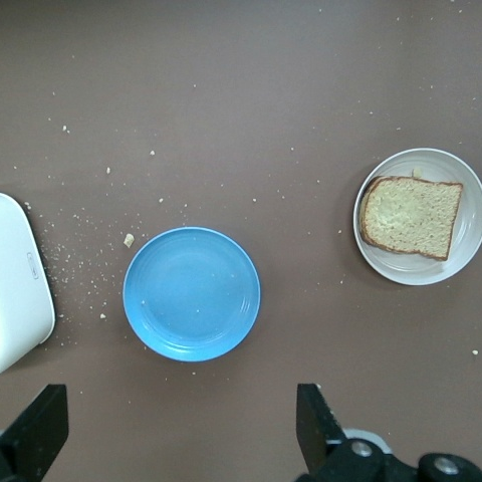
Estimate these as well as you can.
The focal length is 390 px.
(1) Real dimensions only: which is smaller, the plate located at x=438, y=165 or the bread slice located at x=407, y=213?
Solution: The bread slice
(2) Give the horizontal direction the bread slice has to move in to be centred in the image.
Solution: Left
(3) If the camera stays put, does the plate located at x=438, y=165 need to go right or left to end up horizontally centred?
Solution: Left
